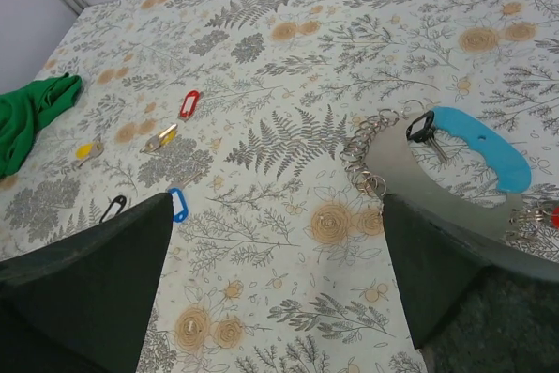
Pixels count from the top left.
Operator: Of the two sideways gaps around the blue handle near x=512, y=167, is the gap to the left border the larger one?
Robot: Yes
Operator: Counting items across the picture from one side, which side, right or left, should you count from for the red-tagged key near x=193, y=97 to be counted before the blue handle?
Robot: Left
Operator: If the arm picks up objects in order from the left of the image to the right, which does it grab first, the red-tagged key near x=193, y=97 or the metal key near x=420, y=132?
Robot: The red-tagged key
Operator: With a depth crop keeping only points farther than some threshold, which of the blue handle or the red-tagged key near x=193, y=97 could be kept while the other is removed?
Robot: The red-tagged key
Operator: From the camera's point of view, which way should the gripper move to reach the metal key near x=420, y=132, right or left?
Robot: Right
